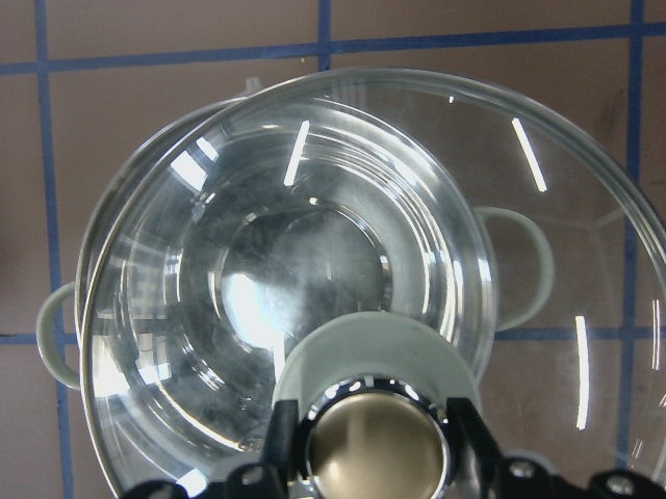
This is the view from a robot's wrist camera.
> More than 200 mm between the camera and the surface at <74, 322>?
Yes.
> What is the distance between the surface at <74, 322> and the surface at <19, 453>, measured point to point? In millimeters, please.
136 mm.
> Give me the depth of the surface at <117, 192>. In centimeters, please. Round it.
21 cm.
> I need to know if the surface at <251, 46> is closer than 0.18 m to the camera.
No.
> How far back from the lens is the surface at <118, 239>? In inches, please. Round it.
8 in.
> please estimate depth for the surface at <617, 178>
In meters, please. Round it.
0.18 m.
